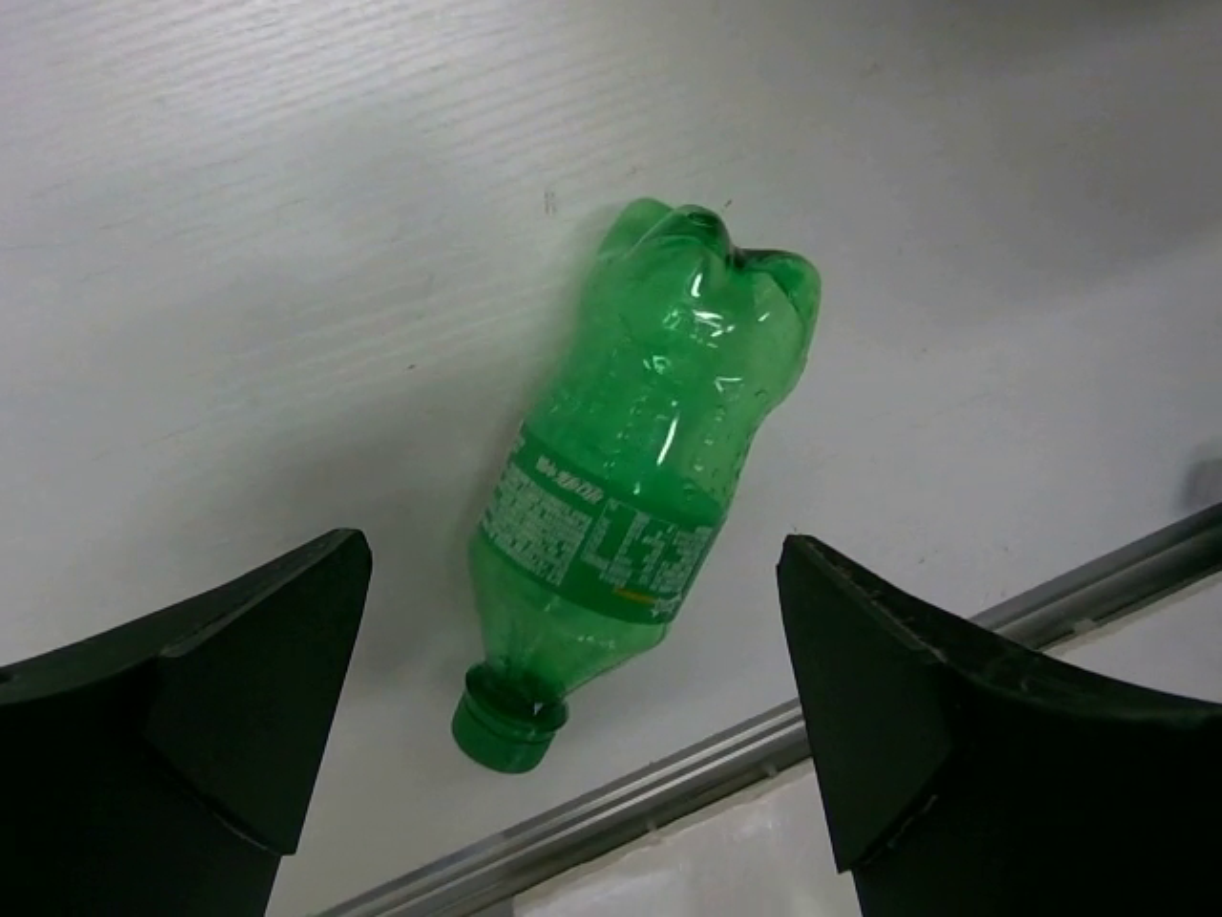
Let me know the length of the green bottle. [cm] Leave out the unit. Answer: 15.4
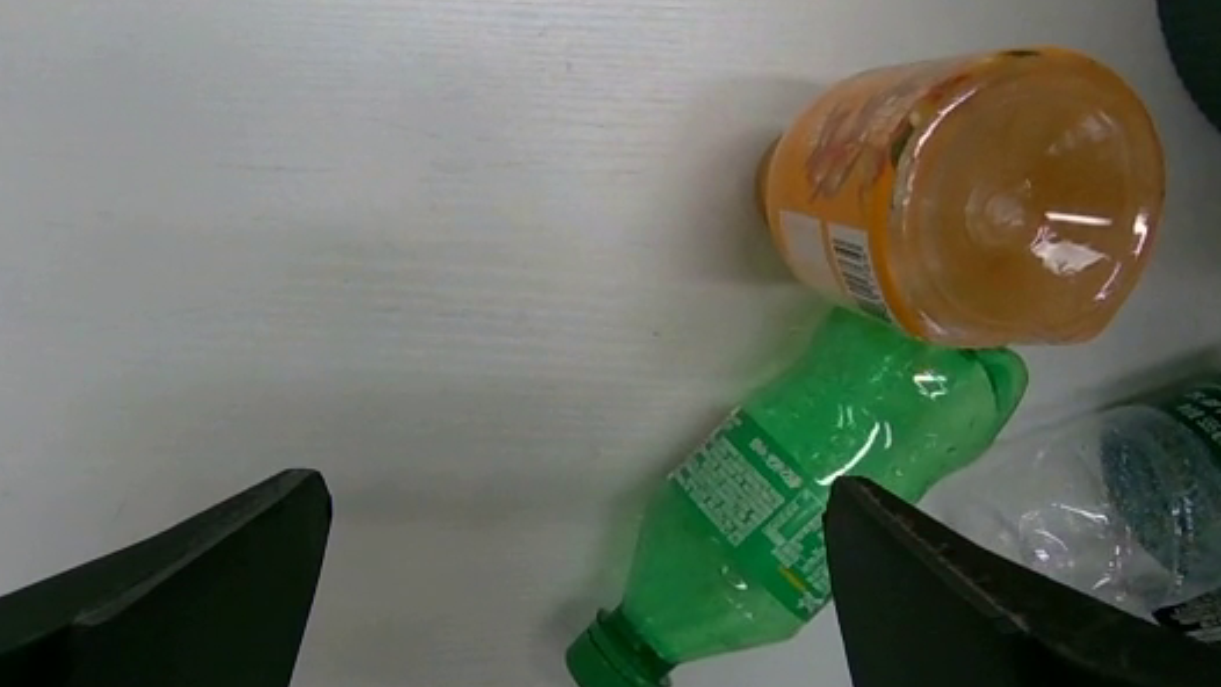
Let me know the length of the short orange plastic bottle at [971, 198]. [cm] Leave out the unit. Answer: 9.1
